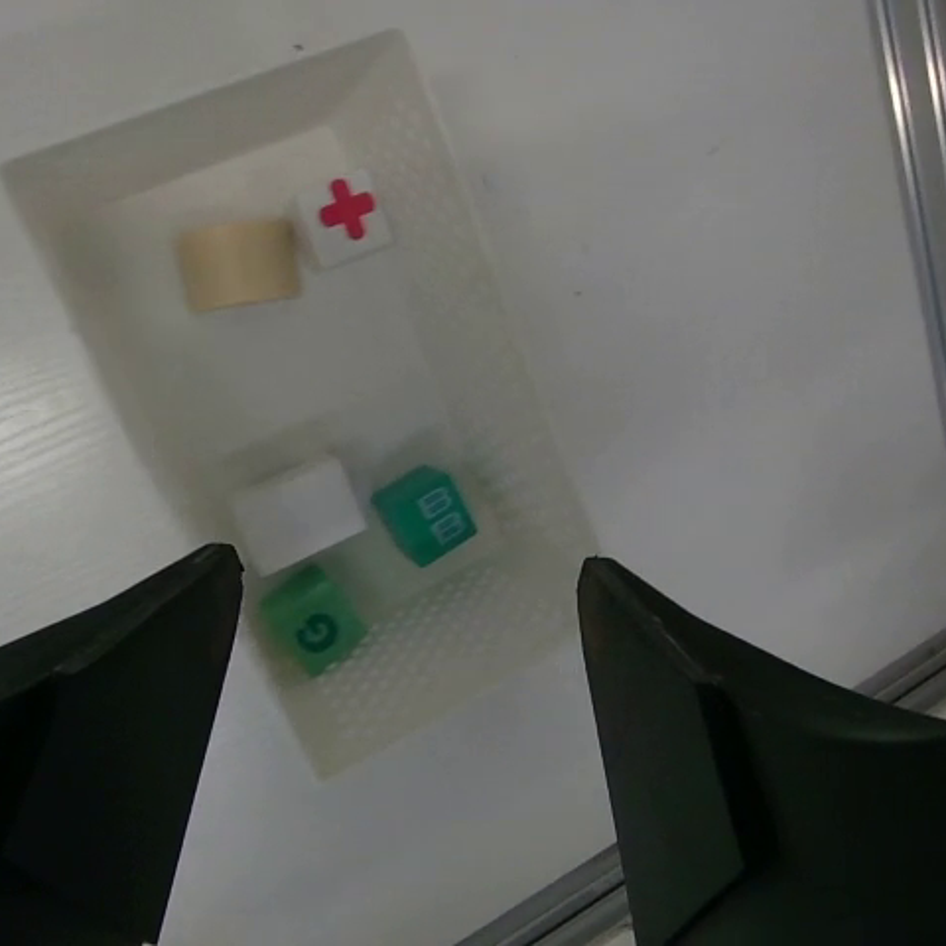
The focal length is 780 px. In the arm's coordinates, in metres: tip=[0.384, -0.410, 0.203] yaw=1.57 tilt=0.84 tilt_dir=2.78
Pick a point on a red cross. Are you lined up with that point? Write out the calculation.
Red cross: pixel (345, 213)
Spot straight below the gripper: (263, 476)
Gap right in the image ≈ 0.028 m
Gap up in the image ≈ 0.099 m
Image right, in the arm's axes = (cos(yaw), sin(yaw)) = (cos(1.57), sin(1.57)) = (0.001, 1.000)
Image up, in the arm's axes = (-sin(yaw), cos(yaw)) = (-1.000, 0.001)
Move = gap right × image right + gap up × image up = 0.028 × (0.001, 1.000) + 0.099 × (-1.000, 0.001) = (-0.099, 0.028) m
New position = tip + move = (0.384, -0.410) + (-0.099, 0.028) = (0.285, -0.382) m
Length of the move = √((-0.099)² + 0.028²) = 0.103 m
Lined up (within 0.02 m)? 0.103 ≥ 0.02, so no
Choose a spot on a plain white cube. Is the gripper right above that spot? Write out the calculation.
Plain white cube: pixel (294, 517)
Spot straight below the gripper: (263, 476)
Gap right in the image ≈ 0.010 m
Gap up in the image ≈ -0.015 m
Image right, in the arm's axes = (cos(yaw), sin(yaw)) = (cos(1.57), sin(1.57)) = (0.001, 1.000)
Image up, in the arm's axes = (-sin(yaw), cos(yaw)) = (-1.000, 0.001)
Move = gap right × image right + gap up × image up = 0.010 × (0.001, 1.000) + (-0.015) × (-1.000, 0.001) = (0.015, 0.010) m
New position = tip + move = (0.384, -0.410) + (0.015, 0.010) = (0.399, -0.400) m
Length of the move = √(0.015² + 0.010²) = 0.018 m
Lined up (within 0.02 m)? 0.018 < 0.02, so yes
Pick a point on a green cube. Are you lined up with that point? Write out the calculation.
Green cube: pixel (314, 619)
Spot straight below the gripper: (263, 476)
Gap right in the image ≈ 0.016 m
Gap up in the image ≈ -0.056 m
Image right, in the arm's axes = (cos(yaw), sin(yaw)) = (cos(1.57), sin(1.57)) = (0.001, 1.000)
Image up, in the arm's axes = (-sin(yaw), cos(yaw)) = (-1.000, 0.001)
Move = gap right × image right + gap up × image up = 0.016 × (0.001, 1.000) + (-0.056) × (-1.000, 0.001) = (0.056, 0.016) m
New position = tip + move = (0.384, -0.410) + (0.056, 0.016) = (0.440, -0.394) m
Length of the move = √(0.056² + 0.016²) = 0.058 m
Lined up (within 0.02 m)? 0.058 ≥ 0.02, so no
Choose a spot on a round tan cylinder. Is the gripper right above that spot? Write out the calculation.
Round tan cylinder: pixel (239, 263)
Spot straight below the gripper: (263, 476)
Gap right in the image ≈ -0.010 m
Gap up in the image ≈ 0.080 m
Image right, in the arm's axes = (cos(yaw), sin(yaw)) = (cos(1.57), sin(1.57)) = (0.001, 1.000)
Image up, in the arm's axes = (-sin(yaw), cos(yaw)) = (-1.000, 0.001)
Move = gap right × image right + gap up × image up = -0.010 × (0.001, 1.000) + 0.080 × (-1.000, 0.001) = (-0.080, -0.010) m
New position = tip + move = (0.384, -0.410) + (-0.080, -0.010) = (0.304, -0.420) m
Length of the move = √((-0.080)² + (-0.010)²) = 0.081 m
Lined up (within 0.02 m)? 0.081 ≥ 0.02, so no
